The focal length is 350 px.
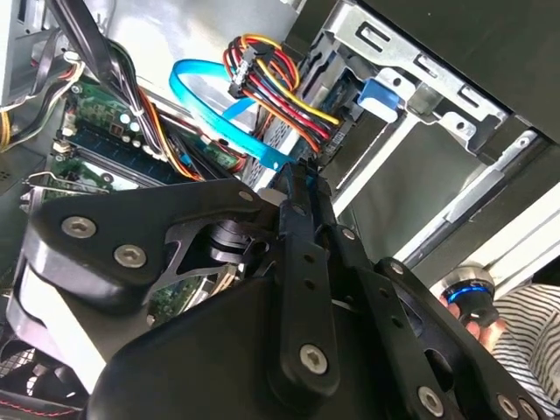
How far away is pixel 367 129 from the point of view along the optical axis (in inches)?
6.14

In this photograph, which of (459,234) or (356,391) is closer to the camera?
(356,391)

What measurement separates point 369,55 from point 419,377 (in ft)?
0.339

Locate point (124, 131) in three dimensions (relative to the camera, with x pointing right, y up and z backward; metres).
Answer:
(-0.132, 0.066, -0.297)

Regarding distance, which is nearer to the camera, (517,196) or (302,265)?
(302,265)

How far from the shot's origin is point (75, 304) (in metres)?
0.066

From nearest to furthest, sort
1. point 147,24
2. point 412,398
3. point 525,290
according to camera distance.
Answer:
point 412,398 → point 147,24 → point 525,290

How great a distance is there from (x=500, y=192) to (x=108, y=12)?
0.239 meters

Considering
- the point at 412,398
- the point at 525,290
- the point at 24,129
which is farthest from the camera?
the point at 525,290

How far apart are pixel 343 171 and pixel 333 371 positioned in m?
0.118

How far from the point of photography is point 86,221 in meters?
0.073

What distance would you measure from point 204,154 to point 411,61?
0.174 m

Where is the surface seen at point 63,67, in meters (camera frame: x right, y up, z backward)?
(-0.153, 0.100, -0.244)

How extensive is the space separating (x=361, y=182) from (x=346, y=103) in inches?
1.57

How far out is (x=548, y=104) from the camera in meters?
0.127

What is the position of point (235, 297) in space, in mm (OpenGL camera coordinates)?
(-9, -20, -77)

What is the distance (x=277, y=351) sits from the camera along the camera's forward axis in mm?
63

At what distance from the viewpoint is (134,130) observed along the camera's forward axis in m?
0.292

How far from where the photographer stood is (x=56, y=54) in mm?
225

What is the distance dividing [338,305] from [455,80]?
0.313 ft

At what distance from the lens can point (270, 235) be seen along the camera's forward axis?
111 millimetres

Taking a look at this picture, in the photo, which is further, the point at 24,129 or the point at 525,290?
the point at 525,290

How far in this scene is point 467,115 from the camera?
14.5cm
